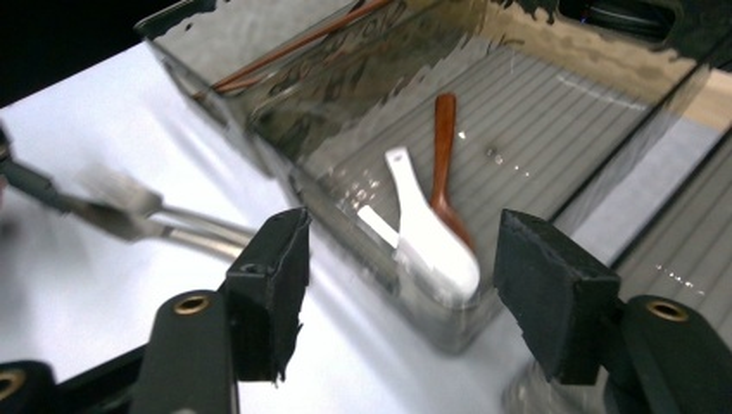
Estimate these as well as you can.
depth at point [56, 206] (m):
0.239
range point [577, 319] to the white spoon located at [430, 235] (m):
0.140
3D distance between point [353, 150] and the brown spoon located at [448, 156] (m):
0.071
